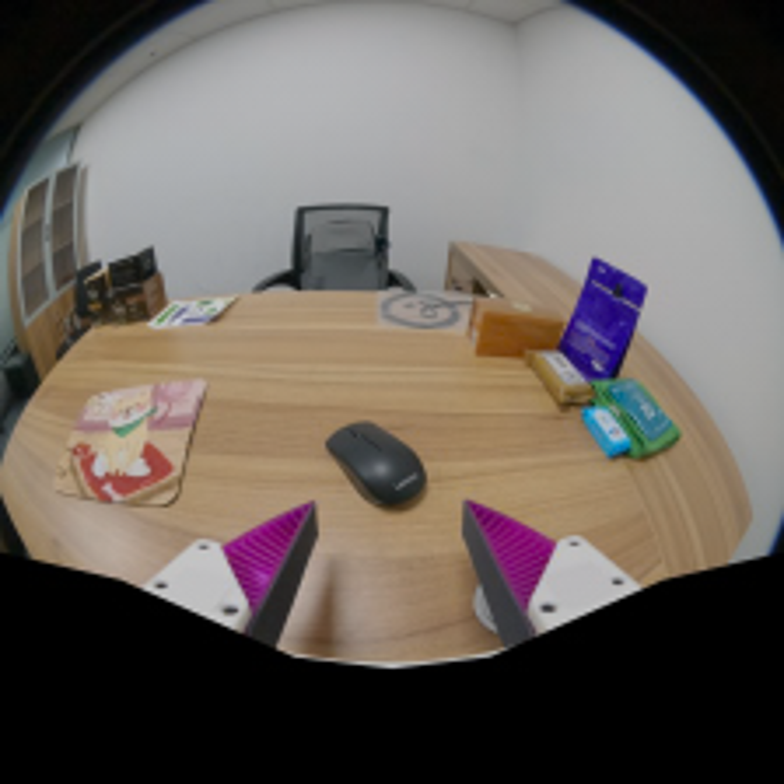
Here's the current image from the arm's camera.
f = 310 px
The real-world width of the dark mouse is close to 5 cm.
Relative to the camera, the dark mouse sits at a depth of 26 cm.
